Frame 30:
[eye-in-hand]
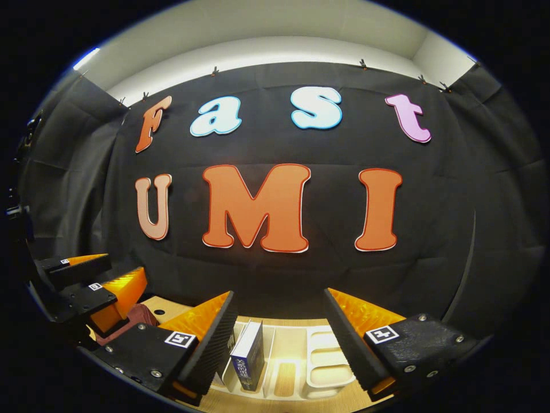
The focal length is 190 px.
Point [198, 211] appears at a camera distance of 23.4in.
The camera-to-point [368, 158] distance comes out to 19.6in.
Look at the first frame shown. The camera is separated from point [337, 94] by 21.9in.
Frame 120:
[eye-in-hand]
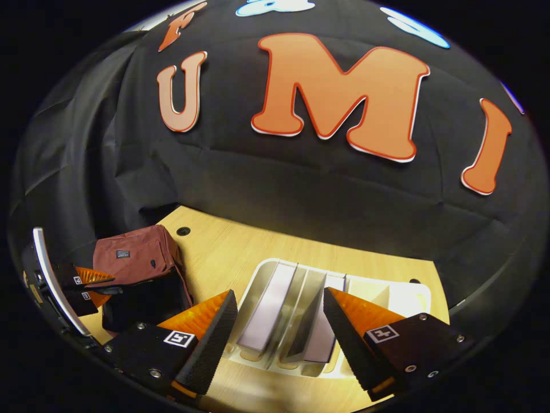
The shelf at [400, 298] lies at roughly 8.8in from the camera.
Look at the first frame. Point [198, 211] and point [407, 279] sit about 31.6in from each other.
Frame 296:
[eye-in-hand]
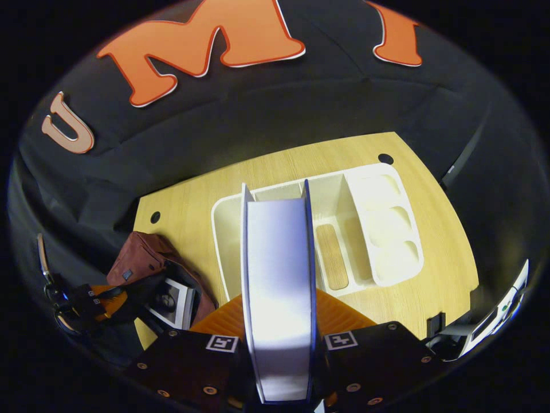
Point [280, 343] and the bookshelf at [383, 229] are 9.6in apart.
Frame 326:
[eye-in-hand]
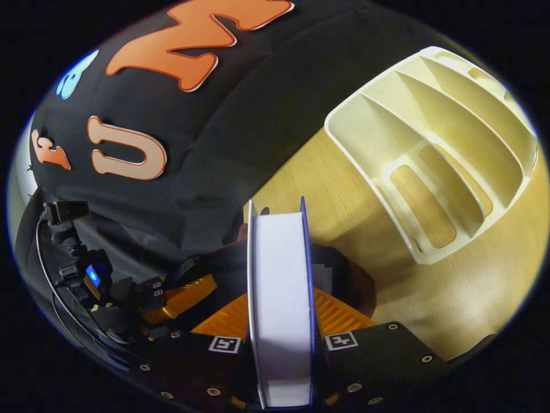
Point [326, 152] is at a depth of 18.9in.
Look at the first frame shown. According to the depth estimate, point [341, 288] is 20.8in from the camera.
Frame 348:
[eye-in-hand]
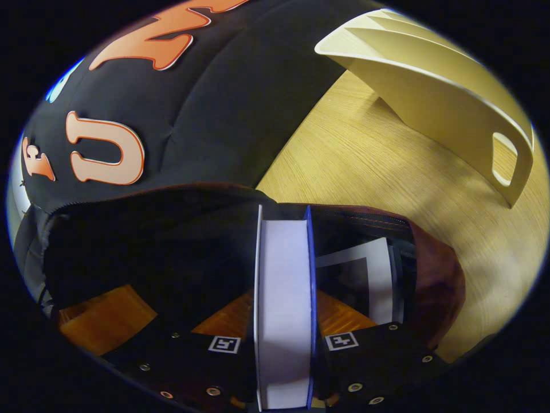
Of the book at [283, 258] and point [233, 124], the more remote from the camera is point [233, 124].
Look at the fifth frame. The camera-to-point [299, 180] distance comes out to 16.3in.
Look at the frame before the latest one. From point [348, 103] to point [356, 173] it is 8.1in.
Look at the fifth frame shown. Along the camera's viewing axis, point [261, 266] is 4.3in out.
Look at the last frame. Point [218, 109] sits 13.9in from the camera.
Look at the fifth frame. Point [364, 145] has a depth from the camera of 10.8in.
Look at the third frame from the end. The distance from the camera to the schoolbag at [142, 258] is 15.3in.
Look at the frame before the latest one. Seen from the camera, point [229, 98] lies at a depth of 13.7in.
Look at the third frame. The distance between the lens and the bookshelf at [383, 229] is 9.8in.
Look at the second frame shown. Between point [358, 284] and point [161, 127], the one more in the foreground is point [358, 284].
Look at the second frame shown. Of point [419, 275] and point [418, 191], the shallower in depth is point [418, 191].
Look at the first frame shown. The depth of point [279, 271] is 21.8in.
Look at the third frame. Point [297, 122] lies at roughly 17.1in from the camera.
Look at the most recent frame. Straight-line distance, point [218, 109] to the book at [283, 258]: 15.8in.
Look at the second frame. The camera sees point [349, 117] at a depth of 11.5in.
